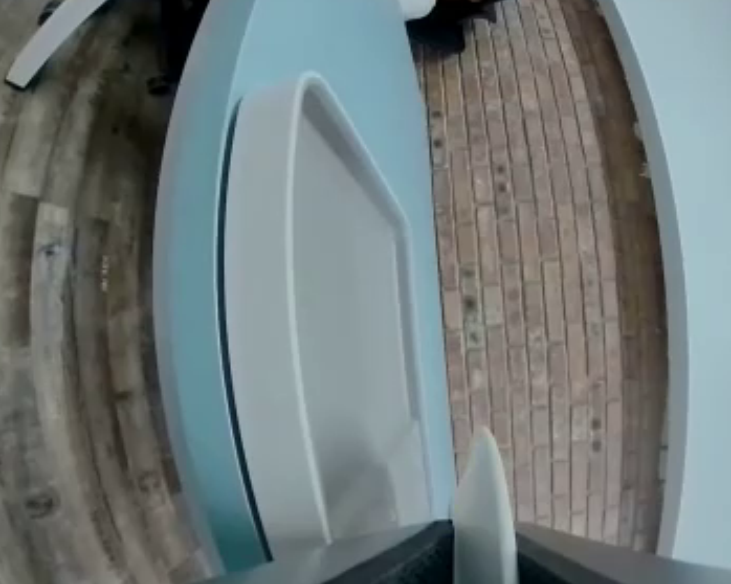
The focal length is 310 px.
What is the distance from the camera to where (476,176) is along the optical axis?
3.096 ft

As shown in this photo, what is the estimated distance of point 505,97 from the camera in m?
0.959

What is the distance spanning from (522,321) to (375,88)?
0.710 meters

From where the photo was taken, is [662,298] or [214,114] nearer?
[214,114]

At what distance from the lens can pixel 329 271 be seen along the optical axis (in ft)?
0.610

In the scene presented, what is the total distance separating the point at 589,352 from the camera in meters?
0.755

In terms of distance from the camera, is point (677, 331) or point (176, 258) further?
point (677, 331)

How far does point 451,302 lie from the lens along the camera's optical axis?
2.976ft

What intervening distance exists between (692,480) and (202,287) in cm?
114.1

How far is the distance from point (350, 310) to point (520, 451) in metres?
0.856

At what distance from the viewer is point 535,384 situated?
2.600ft

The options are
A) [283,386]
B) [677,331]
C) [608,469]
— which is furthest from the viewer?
[608,469]

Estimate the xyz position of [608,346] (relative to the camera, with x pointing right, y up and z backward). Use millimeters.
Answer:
(701, -132, -738)

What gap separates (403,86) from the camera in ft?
1.960

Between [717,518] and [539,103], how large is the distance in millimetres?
1498

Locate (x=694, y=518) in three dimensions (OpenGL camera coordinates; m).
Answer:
(0.938, -0.634, -0.439)

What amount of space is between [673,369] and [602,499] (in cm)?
47.9

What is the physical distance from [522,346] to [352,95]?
30.54 inches

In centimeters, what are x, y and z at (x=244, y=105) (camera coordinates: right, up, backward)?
(-5.2, 7.7, -13.0)

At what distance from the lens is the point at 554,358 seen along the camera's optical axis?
787 millimetres

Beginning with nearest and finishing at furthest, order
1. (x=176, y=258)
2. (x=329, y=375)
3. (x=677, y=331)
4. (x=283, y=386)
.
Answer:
(x=283, y=386), (x=176, y=258), (x=329, y=375), (x=677, y=331)

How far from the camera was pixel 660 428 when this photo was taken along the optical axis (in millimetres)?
632

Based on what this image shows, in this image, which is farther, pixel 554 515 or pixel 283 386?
pixel 554 515
